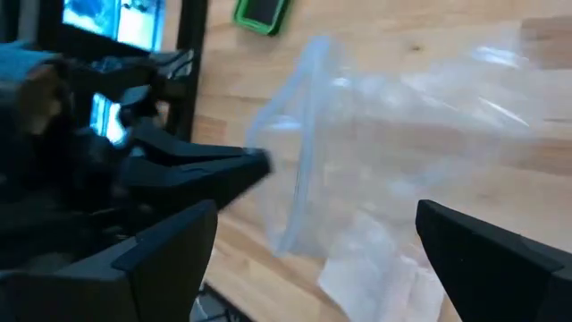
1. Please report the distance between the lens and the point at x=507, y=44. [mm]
265 mm
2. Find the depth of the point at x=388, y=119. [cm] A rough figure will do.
34 cm
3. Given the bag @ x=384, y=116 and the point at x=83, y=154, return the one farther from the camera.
the bag @ x=384, y=116
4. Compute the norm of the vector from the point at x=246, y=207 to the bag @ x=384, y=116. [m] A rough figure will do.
0.27 m
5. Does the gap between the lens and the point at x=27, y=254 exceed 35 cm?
no
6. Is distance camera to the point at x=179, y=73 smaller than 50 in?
yes
